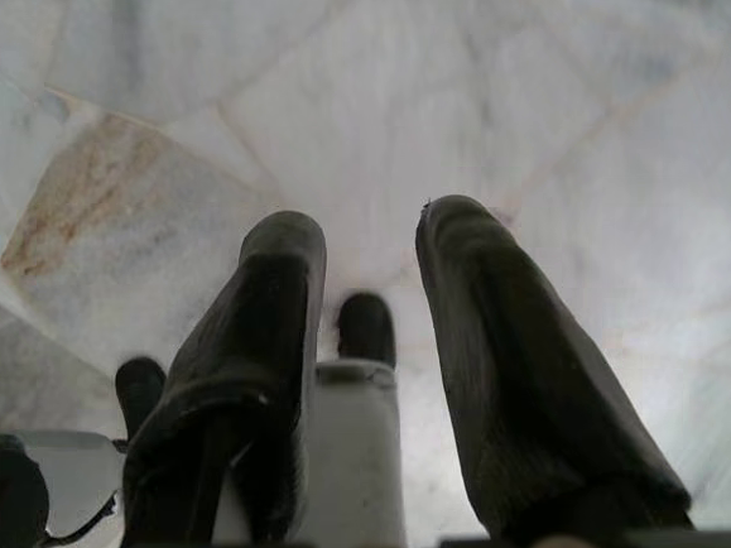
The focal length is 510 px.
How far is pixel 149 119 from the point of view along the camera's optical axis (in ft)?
2.11

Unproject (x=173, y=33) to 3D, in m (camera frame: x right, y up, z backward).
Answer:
(-0.244, 0.306, -0.638)

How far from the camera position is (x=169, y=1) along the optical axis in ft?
2.09

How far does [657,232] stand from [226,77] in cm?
56.3

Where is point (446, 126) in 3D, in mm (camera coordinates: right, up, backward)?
(99, 180, -622)

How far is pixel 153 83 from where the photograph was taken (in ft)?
2.11

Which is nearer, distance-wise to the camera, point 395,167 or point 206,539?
point 206,539

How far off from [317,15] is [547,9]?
11.04 inches

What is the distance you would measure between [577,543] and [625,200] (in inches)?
24.71

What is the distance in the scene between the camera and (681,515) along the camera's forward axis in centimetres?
8.3

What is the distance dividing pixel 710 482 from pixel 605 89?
498mm

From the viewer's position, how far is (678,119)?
0.61m

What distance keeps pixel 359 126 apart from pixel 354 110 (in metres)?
0.02

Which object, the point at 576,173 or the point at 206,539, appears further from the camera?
the point at 576,173

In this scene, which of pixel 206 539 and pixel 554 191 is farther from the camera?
pixel 554 191

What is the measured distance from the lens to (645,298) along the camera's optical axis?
62.2cm

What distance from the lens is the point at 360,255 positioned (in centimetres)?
63.5

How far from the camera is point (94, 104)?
2.126 feet

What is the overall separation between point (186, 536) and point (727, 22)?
770mm

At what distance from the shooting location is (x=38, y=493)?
34.3cm

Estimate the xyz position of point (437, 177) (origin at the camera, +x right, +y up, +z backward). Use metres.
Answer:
(0.088, 0.118, -0.625)
